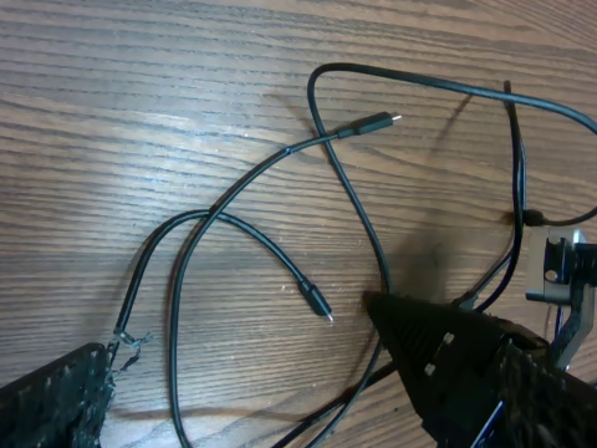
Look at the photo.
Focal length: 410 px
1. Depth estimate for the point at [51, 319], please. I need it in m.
About 0.200 metres
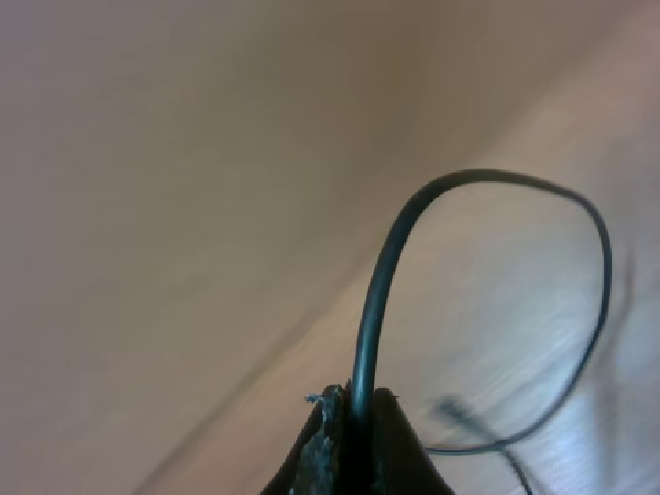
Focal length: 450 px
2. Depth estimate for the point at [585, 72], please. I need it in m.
About 0.346 metres
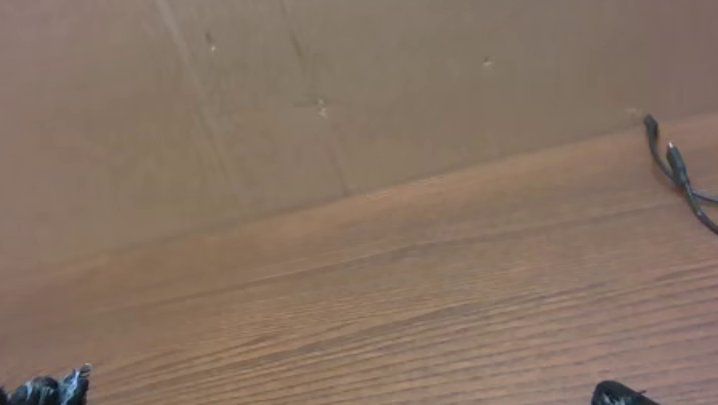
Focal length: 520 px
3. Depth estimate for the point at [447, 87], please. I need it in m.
About 0.588 metres
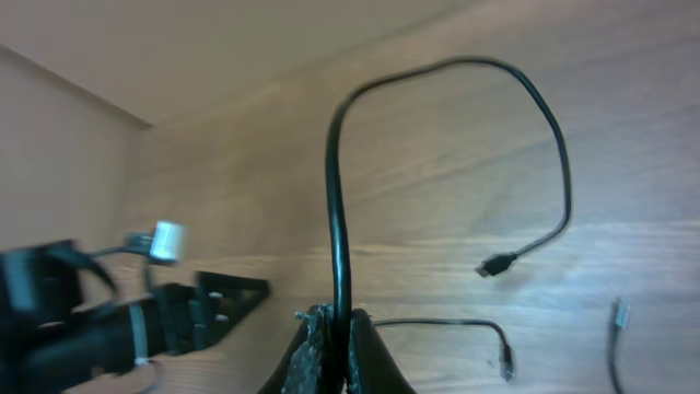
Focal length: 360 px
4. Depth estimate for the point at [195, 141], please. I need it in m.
About 0.838 metres
